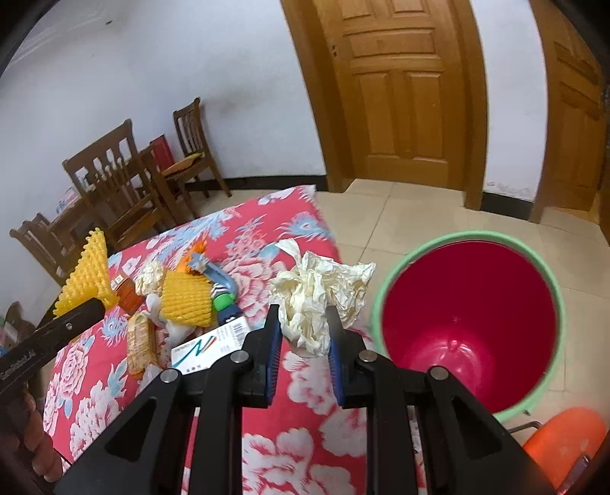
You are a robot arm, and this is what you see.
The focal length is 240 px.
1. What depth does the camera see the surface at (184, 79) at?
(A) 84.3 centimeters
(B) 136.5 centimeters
(B) 136.5 centimeters
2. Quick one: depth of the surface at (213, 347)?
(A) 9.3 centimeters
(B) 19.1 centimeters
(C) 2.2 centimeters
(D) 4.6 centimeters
(B) 19.1 centimeters
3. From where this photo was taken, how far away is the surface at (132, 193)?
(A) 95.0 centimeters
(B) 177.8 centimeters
(A) 95.0 centimeters
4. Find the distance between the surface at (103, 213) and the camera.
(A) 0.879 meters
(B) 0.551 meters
(A) 0.879 meters
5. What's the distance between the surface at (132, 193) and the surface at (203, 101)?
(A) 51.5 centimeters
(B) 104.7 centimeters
(B) 104.7 centimeters
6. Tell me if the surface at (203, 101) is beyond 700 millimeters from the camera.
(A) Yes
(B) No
(A) Yes
